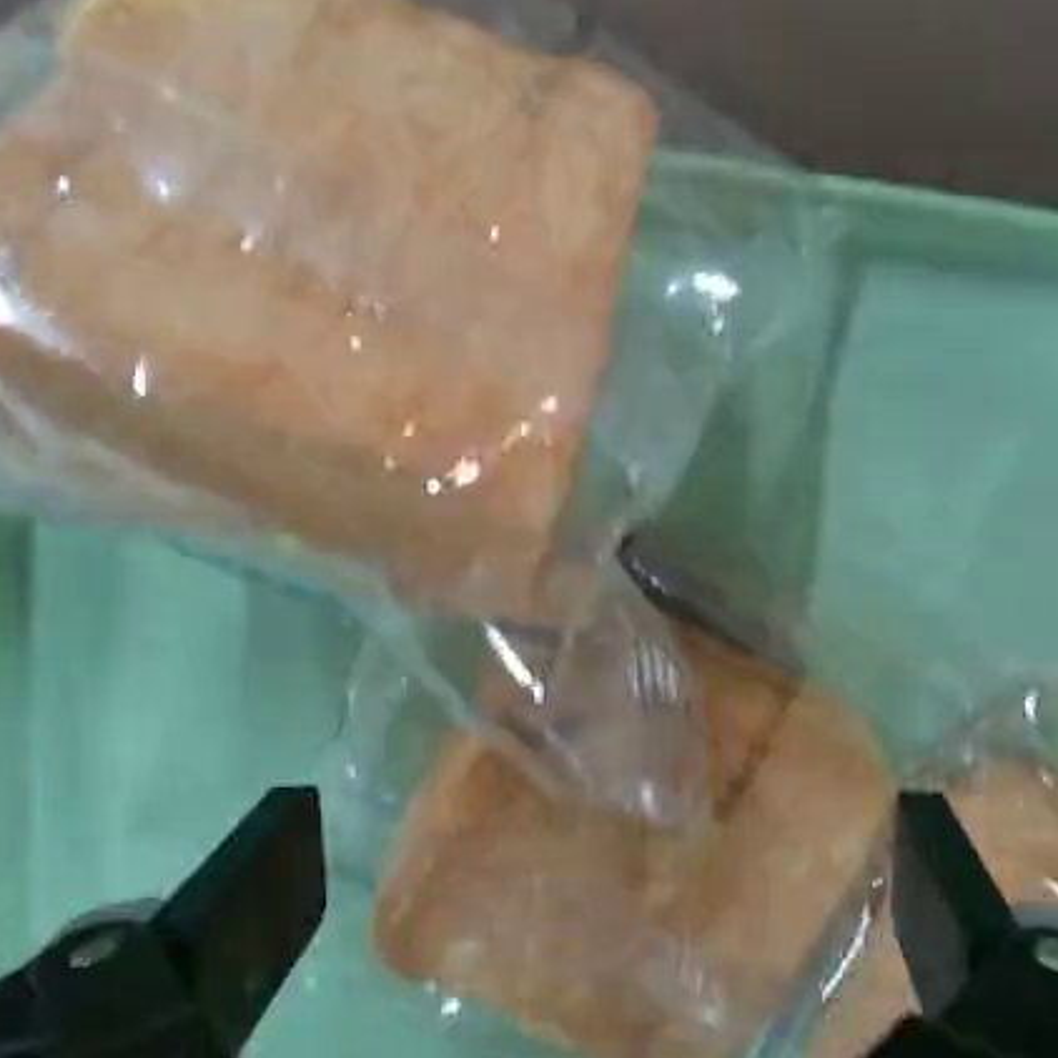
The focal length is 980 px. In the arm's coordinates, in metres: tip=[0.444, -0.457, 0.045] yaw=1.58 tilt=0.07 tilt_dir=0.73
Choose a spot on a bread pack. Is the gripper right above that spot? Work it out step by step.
Bread pack: at (635, 878)
Going straight down, the gripper lands at: (615, 792)
Offset right in the picture ≈ 0.004 m
Offset up in the picture ≈ -0.014 m
Picture right, in the arm's axes = (cos(yaw), sin(yaw)) = (cos(1.58), sin(1.58)) = (-0.009, 1.000)
Picture up, in the arm's axes = (-sin(yaw), cos(yaw)) = (-1.000, -0.009)
Move = offset right · picture right + offset up · picture up = 0.004 · (-0.009, 1.000) + (-0.014) · (-1.000, -0.009) = (0.014, 0.004) m
New position = tip + move = (0.444, -0.457) + (0.014, 0.004) = (0.458, -0.453) m
Distance to move = √(0.014² + 0.004²) = 0.015 m
Lined up (within 0.02 m)? 0.015 < 0.02, so yes
